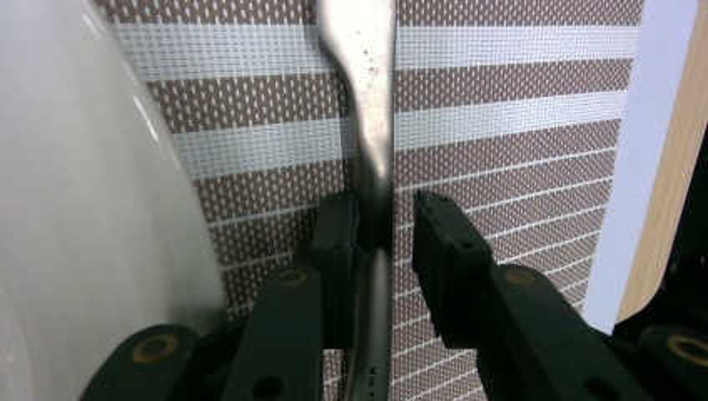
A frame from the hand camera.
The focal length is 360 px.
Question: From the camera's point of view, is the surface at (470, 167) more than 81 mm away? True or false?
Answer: true

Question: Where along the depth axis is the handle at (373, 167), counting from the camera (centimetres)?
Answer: approximately 8.4 cm

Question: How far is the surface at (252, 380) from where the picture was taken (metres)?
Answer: approximately 0.047 m

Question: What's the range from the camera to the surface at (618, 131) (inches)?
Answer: approximately 5.9 in

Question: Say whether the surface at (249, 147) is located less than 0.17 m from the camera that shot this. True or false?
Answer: true

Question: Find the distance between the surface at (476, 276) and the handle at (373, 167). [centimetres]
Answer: approximately 3.2 cm

